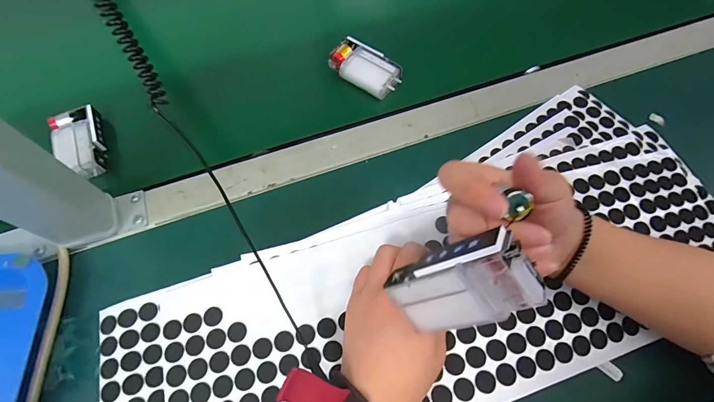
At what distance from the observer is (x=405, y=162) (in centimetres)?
36.6

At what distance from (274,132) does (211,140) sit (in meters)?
0.14

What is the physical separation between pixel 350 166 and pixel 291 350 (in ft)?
0.59

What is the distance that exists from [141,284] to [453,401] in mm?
274

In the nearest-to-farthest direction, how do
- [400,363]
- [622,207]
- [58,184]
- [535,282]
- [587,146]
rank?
1. [535,282]
2. [400,363]
3. [58,184]
4. [622,207]
5. [587,146]

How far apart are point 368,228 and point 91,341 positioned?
0.805 feet

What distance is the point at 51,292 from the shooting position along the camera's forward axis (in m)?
0.30

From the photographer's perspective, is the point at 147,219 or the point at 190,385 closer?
the point at 190,385

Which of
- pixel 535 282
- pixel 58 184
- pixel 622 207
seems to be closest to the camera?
pixel 535 282

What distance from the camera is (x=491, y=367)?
0.857 feet

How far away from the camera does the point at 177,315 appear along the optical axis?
285 mm

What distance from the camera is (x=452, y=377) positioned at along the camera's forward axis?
10.21 inches

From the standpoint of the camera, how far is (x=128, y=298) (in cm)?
31.1

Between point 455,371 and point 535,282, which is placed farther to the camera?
point 455,371

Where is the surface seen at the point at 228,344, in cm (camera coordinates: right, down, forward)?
(-9.8, 11.0, 27.2)

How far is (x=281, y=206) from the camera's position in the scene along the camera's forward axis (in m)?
0.33

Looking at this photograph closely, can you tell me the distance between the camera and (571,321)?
27.9cm

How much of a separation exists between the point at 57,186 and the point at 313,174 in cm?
20.2

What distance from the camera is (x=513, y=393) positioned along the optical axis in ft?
0.84

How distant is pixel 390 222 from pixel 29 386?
30.5 centimetres

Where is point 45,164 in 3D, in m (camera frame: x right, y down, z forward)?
(-0.221, -0.026, 0.254)

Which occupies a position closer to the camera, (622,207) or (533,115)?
(622,207)

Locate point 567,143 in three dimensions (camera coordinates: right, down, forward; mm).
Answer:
(207, -56, 350)
